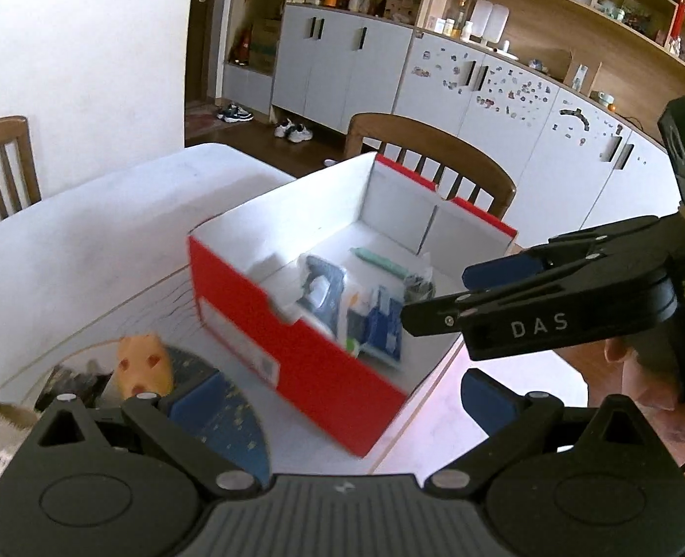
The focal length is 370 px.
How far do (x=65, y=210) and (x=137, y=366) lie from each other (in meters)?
0.363

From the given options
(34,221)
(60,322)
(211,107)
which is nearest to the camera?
(60,322)

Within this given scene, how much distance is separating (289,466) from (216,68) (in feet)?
10.058

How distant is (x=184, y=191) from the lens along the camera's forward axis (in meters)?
0.528

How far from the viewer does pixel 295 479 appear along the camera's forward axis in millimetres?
59

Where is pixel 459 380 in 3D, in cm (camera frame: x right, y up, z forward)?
(12.5, -10.8, 37.8)

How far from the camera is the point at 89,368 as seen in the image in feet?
0.947

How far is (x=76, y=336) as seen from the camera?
31.4cm

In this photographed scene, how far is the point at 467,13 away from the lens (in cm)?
166.9

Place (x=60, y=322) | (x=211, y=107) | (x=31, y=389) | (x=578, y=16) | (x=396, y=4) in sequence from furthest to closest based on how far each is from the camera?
(x=211, y=107) → (x=396, y=4) → (x=578, y=16) → (x=60, y=322) → (x=31, y=389)

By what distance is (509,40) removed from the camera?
5.422 ft

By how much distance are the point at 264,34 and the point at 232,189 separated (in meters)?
2.370

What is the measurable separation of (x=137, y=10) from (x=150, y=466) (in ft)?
4.212

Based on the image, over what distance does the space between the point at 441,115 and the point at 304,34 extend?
1.062 m

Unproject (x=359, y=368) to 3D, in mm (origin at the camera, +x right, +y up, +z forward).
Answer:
(11, -57, 233)

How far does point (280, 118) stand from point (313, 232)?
7.827 ft

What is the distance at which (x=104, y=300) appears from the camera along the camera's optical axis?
357 mm

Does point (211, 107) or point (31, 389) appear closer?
point (31, 389)

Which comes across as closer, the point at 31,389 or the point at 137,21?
the point at 31,389

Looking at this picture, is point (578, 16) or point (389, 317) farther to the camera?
point (578, 16)

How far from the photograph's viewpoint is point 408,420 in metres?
0.332

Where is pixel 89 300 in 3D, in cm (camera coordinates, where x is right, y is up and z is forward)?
(-28.4, -2.3, 35.0)

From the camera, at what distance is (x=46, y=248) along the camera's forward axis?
38.7cm
